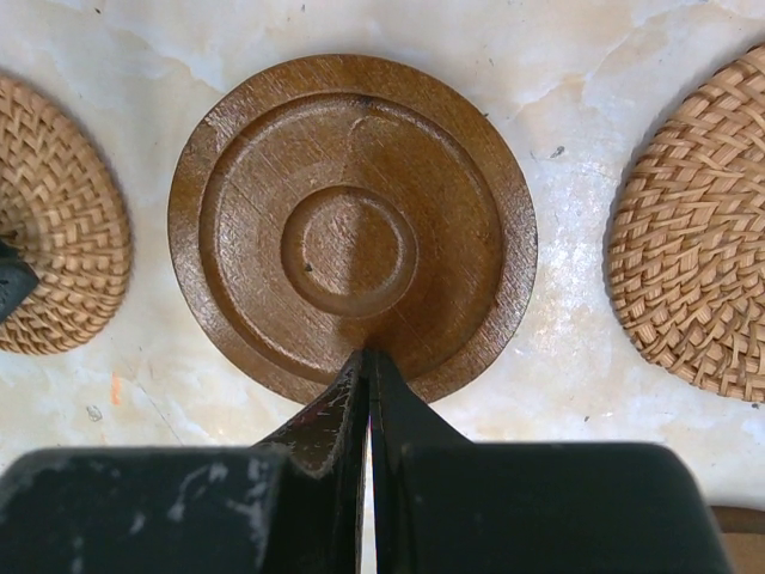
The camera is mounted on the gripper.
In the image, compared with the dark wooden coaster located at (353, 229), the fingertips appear lower.
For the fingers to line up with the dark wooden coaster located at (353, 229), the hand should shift 5 millimeters to the left.
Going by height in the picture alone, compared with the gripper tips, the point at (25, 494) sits lower.
